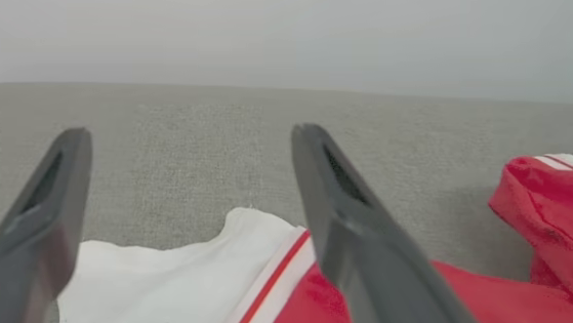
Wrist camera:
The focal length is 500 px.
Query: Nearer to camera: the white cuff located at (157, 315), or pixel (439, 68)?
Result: The white cuff located at (157, 315), it seems.
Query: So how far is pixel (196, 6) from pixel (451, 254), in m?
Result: Best guess: 0.383 metres.
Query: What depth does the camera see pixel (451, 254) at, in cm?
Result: It's 31.6 centimetres away.
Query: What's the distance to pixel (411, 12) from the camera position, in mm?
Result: The camera is 590 millimetres from pixel (411, 12).
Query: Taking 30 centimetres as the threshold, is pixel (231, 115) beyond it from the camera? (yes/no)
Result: Yes.
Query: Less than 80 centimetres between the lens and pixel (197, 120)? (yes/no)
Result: Yes.
